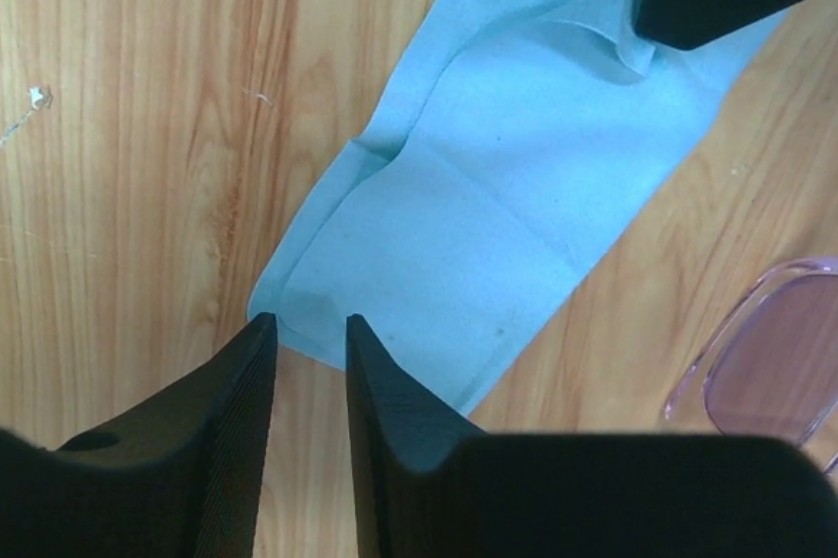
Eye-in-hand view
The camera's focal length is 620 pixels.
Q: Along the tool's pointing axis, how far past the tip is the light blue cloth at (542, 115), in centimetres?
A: About 3 centimetres
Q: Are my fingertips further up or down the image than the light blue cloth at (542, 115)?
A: Down
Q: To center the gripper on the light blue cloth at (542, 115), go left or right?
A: Right
